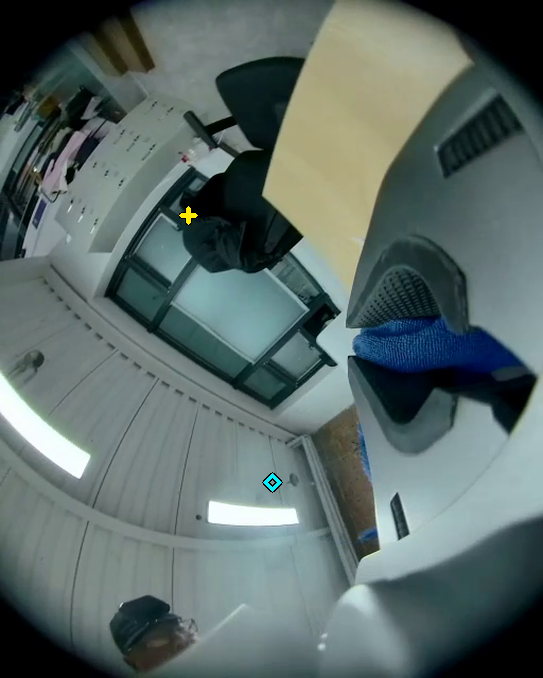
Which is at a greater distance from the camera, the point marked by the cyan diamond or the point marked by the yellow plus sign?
The point marked by the cyan diamond
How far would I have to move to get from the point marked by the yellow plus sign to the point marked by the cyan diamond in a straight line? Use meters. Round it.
3.2 m
